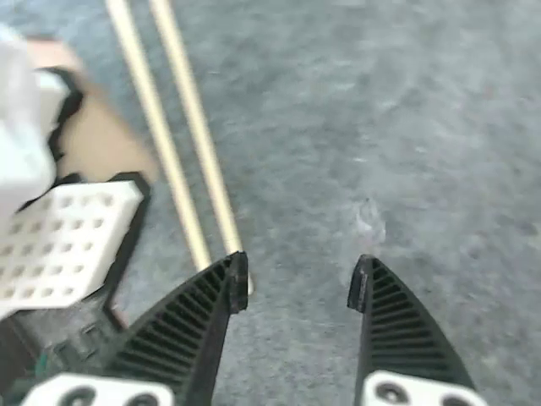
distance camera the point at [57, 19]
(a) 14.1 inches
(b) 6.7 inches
b

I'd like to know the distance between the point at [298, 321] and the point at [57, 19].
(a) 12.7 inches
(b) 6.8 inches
b

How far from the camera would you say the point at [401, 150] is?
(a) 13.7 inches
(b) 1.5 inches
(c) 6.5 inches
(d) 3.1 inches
c

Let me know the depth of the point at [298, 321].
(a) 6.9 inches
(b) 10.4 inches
a

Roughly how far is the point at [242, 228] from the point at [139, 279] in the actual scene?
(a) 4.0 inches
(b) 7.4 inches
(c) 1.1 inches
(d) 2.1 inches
d

